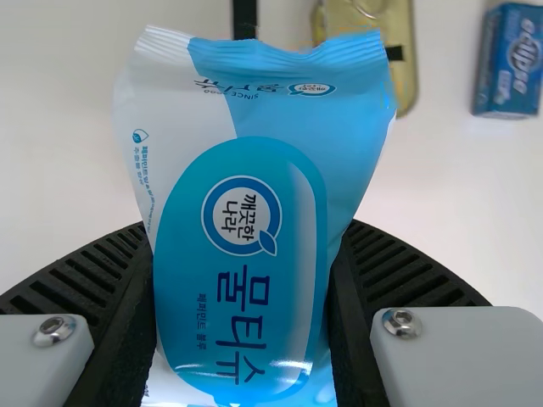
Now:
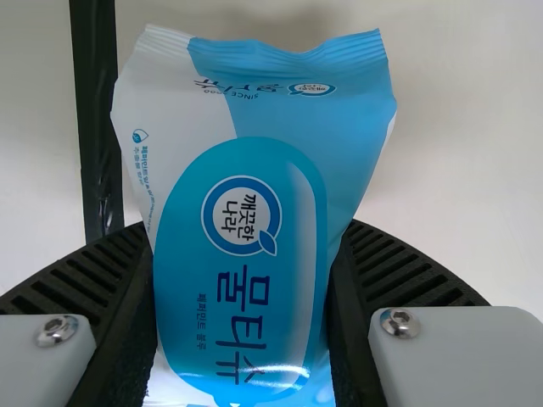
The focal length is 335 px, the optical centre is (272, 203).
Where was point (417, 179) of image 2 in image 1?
[438, 238]
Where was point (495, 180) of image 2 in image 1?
[484, 234]
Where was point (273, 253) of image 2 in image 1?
moved
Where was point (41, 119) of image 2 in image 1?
hidden
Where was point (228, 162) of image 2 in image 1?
moved
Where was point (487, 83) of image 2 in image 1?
[472, 181]
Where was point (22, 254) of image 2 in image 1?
hidden
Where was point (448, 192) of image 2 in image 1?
[457, 244]
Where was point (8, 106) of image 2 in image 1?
hidden
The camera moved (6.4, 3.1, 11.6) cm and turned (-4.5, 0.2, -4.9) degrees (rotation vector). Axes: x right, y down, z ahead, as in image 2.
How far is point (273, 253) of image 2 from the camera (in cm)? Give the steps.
In image 1: it moved, so can't triangulate
Depth: about 8.4 cm
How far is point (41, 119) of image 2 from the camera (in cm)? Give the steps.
In image 1: hidden, so can't triangulate
Depth: about 14.6 cm
